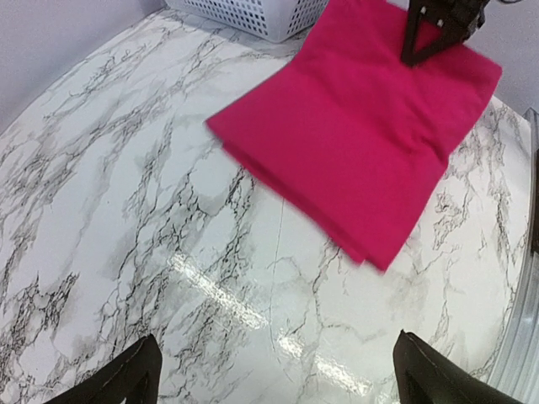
tcp to the white plastic basket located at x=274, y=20 along the approach axis, how far
Report lengths in millimetres.
Answer:
331 mm
What planar move lines the claw up with the white plastic basket, no forward motion (millimetres)?
Answer:
Left: 3 mm and up: 178 mm
